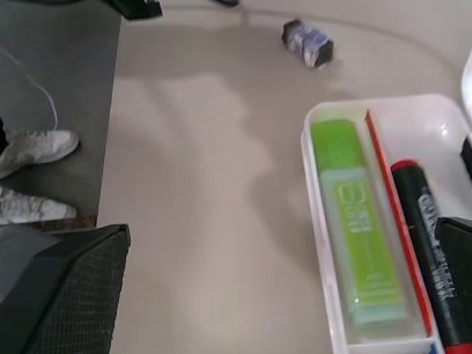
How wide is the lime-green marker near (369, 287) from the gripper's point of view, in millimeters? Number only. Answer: 24
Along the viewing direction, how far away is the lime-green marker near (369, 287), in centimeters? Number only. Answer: 19.4
